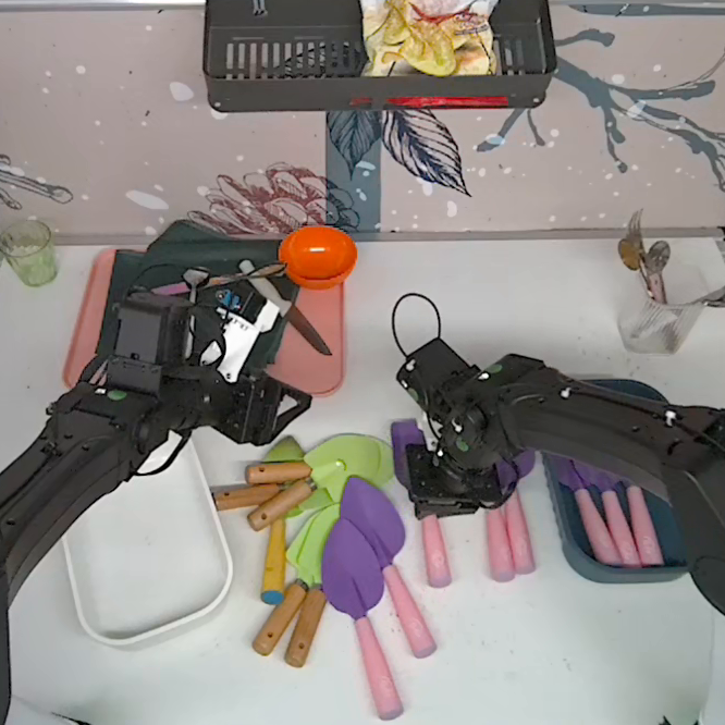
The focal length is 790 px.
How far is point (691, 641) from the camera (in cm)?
86.0
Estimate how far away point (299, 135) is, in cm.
114.9
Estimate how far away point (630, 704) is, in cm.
80.9
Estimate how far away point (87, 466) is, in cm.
57.5
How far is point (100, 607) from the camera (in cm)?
86.9
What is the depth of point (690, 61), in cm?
108.1
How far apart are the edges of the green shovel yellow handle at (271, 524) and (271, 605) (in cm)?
9.2
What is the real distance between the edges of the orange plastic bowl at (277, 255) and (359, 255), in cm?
11.9
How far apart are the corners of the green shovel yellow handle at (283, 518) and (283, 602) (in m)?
0.095
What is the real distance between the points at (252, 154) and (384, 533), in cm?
58.4
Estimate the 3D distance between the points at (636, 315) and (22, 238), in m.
0.876
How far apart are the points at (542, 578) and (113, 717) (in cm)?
48.0
